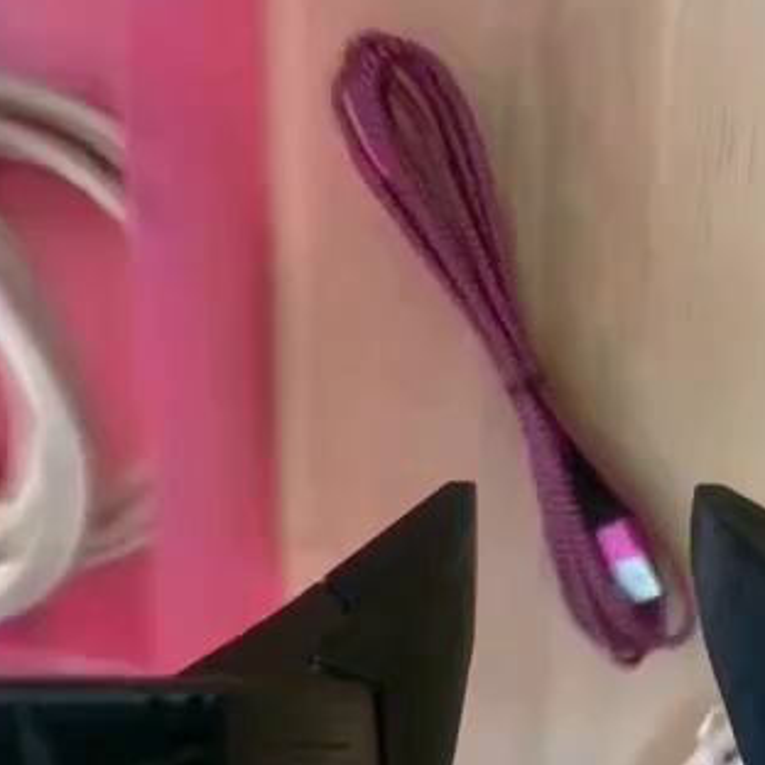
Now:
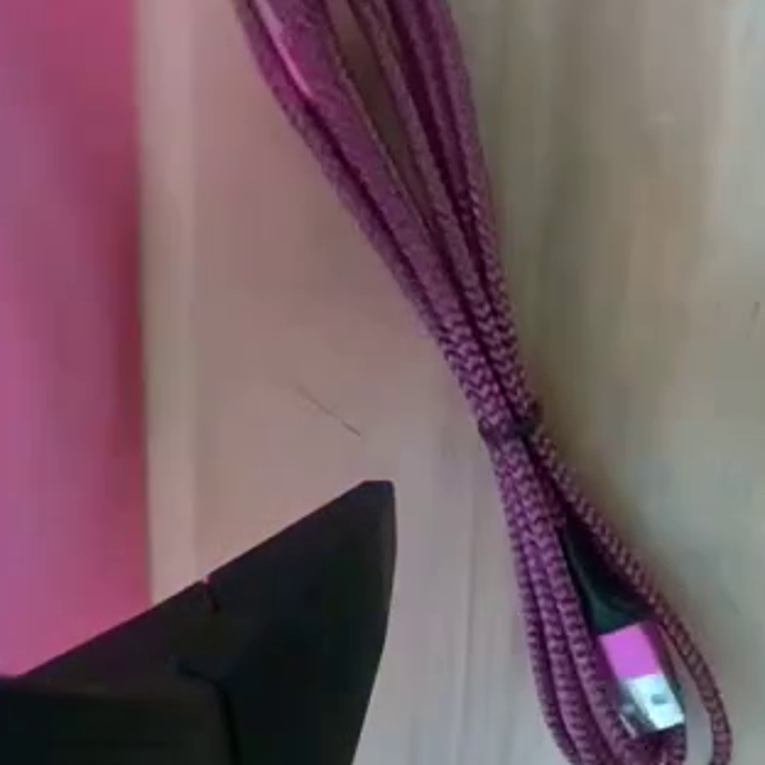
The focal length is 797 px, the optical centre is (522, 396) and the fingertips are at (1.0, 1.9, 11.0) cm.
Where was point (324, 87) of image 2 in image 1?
[395, 172]
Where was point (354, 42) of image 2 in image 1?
[413, 141]
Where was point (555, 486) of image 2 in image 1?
[559, 428]
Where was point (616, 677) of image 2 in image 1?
[610, 565]
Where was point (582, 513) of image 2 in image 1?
[579, 446]
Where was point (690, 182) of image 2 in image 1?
[639, 216]
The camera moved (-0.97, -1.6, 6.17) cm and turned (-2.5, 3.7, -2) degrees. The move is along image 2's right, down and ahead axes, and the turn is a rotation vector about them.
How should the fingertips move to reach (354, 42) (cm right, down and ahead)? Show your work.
Same point in image 1: (413, 141)
Lens distortion: small
Without the rotation = (413, 141) rotated by (2.5, -3.7, 2) degrees = (368, 94)
Disparity in y = 94 - 42 = 52 px
Pixels from centre = 94 - 396 = -302 px
Depth = (focal length * move down - pixels from centre * move ahead) / disparity = (797 * (-1.6) - (-302) * 6.17) / 52 = (-1275.2 - (-1863.34)) / 52 = 588.14 / 52 = 11.3 cm
Right of the camera = (x - centre x) * depth / focal length = (354 - 522) * 11.3 / 797 = -2.4 cm
Down from the camera = (y - centre y) * depth / focal length = (42 - 396) * 11.3 / 797 = -5.0 cm
From the fingertips = (right, down, depth) - fingertips = (-2.4, -5.0, 11.3) - (1.0, 1.9, 11.0) = (-3.4, -6.9, 0.3) cm
Is that point where the fingertips would close? no
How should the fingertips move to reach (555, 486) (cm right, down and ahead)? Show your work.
Same point in image 1: (559, 428)
Lens distortion: small
Without the rotation = (559, 428) rotated by (2.5, -3.7, 2) degrees = (507, 394)
Disparity in y = 394 - 486 = -92 px
Pixels from centre = 394 - 396 = -2 px
Depth = (focal length * move down - pixels from centre * move ahead) / disparity = (797 * (-1.6) - (-2) * 6.17) / (-92) = (-1275.2 - (-12.34)) / (-92) = -1262.86 / (-92) = 13.7 cm
Right of the camera = (x - centre x) * depth / focal length = (555 - 522) * 13.7 / 797 = 0.6 cm
Down from the camera = (y - centre y) * depth / focal length = (486 - 396) * 13.7 / 797 = 1.5 cm
From the fingertips = (right, down, depth) - fingertips = (0.6, 1.5, 13.7) - (1.0, 1.9, 11.0) = (-0.4, -0.4, 2.7) cm
Is that point where the fingertips would close? no
